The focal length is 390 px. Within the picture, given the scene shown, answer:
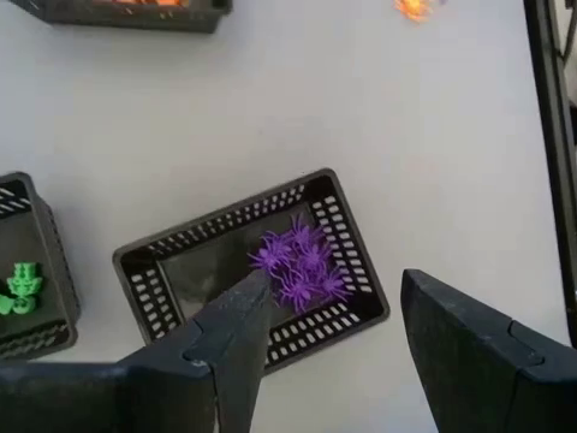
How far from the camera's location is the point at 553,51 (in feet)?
1.181

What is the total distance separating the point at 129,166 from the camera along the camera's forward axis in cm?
29.6

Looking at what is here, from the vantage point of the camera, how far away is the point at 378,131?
0.330 meters

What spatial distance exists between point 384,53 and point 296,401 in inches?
11.70

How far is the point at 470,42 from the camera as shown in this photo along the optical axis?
349 millimetres

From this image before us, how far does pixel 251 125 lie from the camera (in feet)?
1.027

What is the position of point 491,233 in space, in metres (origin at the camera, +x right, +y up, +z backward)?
(0.177, -0.015, -0.339)

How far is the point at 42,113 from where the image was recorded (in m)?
0.289

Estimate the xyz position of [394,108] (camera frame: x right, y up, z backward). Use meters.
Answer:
(0.091, 0.092, -0.333)

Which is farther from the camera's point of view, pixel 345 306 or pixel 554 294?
pixel 554 294

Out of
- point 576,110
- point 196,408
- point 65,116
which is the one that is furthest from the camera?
point 576,110

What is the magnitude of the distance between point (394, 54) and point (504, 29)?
11.2 cm

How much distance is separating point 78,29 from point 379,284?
293 mm

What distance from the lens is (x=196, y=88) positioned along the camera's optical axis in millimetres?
308

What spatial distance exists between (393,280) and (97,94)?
27.6 centimetres

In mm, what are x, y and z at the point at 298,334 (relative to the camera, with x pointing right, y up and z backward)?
(7, -84, -276)

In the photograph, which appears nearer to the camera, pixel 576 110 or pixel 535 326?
pixel 535 326

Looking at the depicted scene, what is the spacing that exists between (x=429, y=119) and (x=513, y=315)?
0.186m

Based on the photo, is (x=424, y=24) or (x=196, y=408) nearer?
(x=196, y=408)

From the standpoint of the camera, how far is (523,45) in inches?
14.07

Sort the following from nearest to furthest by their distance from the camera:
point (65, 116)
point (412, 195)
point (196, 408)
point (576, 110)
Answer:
1. point (196, 408)
2. point (65, 116)
3. point (412, 195)
4. point (576, 110)

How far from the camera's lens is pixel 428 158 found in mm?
335

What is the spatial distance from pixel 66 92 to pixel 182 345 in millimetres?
296
